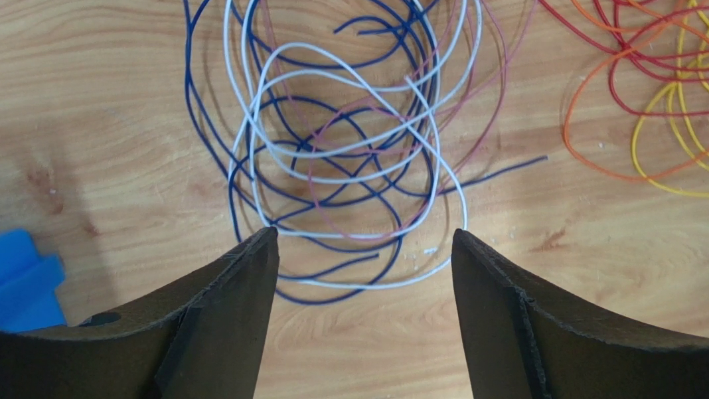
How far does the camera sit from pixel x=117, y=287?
9.5 inches
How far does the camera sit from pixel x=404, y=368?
10.6 inches
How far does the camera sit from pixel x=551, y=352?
2.7 inches
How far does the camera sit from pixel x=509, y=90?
9.1 inches
